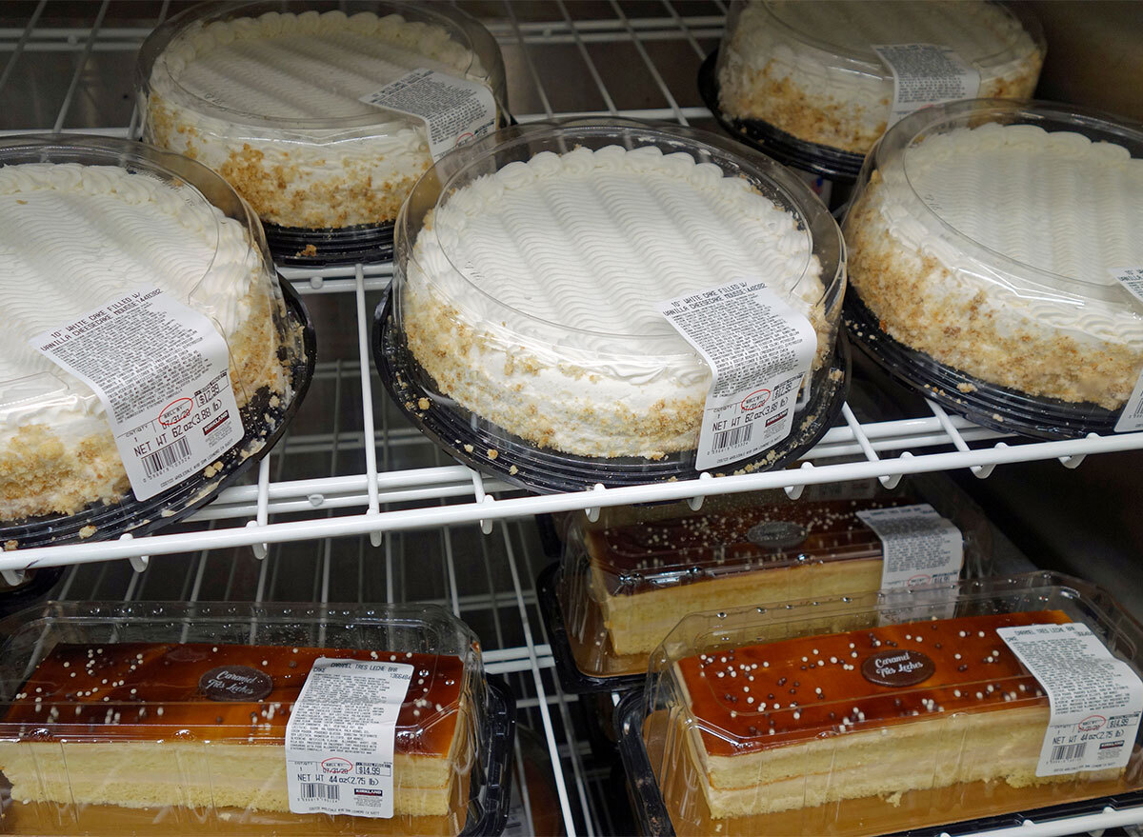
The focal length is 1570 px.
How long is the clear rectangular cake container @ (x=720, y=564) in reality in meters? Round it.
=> About 0.33 m
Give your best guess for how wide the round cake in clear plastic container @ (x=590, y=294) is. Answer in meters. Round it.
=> About 0.29 m
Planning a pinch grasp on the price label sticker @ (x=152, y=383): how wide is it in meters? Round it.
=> About 0.08 m
